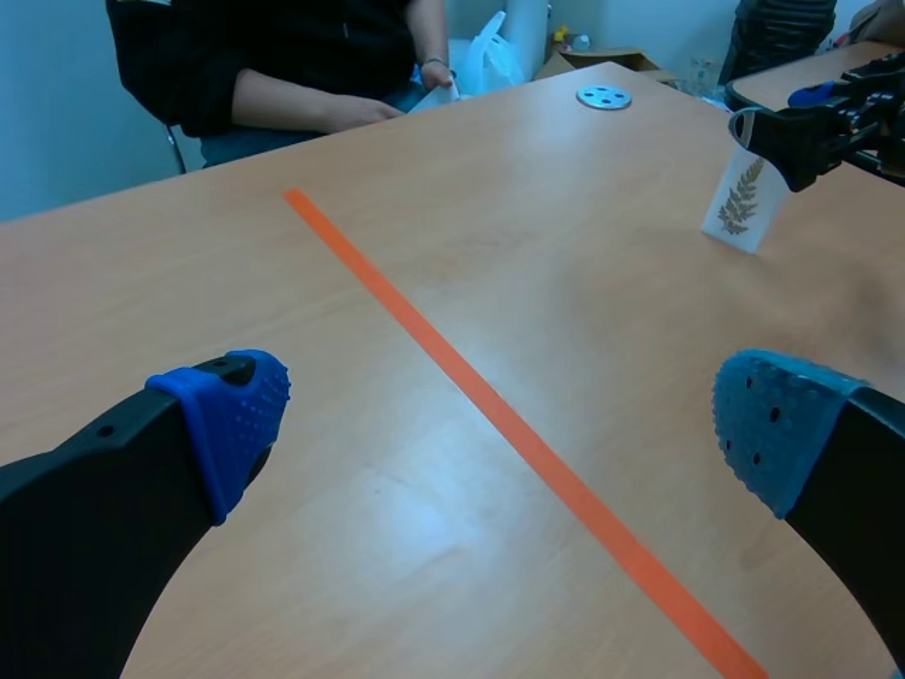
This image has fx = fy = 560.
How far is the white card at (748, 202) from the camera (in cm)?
50.8
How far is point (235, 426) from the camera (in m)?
0.099
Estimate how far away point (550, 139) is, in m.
0.684
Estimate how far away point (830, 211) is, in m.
0.602
